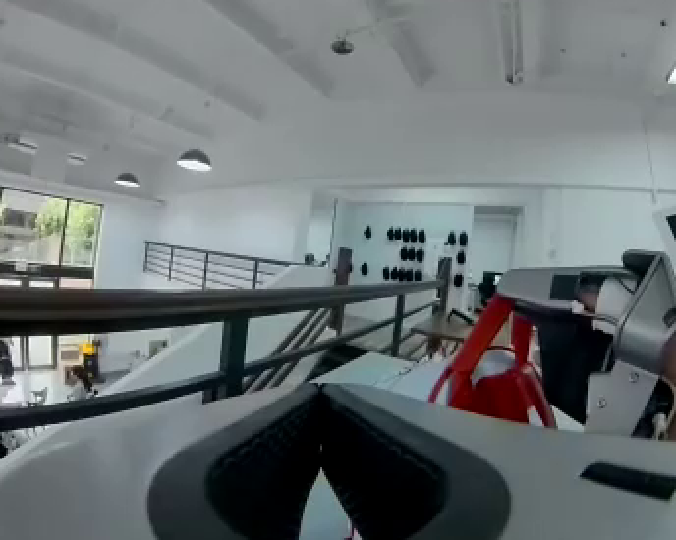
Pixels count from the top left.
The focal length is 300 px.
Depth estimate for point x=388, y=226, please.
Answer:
232.8 inches
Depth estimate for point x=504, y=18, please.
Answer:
78.6 inches
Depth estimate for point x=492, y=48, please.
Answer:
100.6 inches
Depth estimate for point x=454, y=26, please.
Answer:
93.1 inches
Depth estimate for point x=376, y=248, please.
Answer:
238.1 inches
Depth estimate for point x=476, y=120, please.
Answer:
129.7 inches
